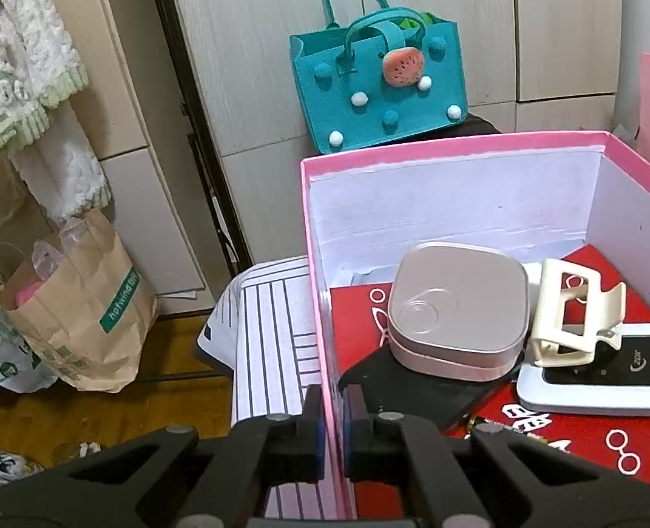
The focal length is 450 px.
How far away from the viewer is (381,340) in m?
0.261

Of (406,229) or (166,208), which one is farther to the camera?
(166,208)

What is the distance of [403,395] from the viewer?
0.221 m

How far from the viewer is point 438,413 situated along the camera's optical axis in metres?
0.212

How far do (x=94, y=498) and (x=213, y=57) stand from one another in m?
0.912

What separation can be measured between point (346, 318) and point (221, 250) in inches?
45.16

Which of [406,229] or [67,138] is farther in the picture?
[67,138]

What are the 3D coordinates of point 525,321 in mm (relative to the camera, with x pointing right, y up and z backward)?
(101, -28, -211)

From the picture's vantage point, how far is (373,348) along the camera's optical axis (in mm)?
257

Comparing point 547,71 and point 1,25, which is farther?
point 547,71

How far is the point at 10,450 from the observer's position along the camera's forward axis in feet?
3.297

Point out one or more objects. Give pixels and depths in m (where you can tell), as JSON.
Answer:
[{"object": "pink square case", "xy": [458, 309], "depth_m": 0.222}, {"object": "pink box", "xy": [452, 148], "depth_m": 0.257}, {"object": "teal felt bag", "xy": [376, 79], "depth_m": 0.738}, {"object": "white pocket router", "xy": [610, 376], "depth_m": 0.196}, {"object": "battery", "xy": [482, 422]}]

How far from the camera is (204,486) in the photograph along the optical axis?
0.068m

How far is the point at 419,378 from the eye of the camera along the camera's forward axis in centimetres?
22.6

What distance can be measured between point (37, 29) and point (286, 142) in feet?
1.960

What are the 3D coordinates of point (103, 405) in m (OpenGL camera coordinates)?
(-0.619, -0.387, -1.112)

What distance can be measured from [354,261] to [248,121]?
71.6 centimetres

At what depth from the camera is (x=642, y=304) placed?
9.38 inches
